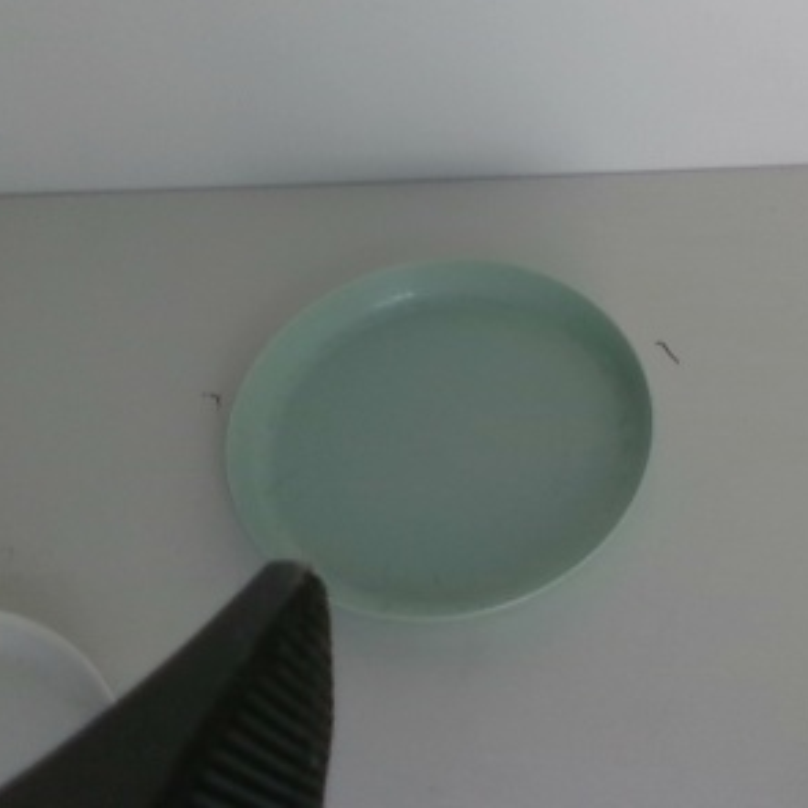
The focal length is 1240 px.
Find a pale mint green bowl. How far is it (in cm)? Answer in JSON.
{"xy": [439, 439], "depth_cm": 54.8}
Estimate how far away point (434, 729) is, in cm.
47.4
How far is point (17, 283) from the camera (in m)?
0.628
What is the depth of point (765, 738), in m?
0.461
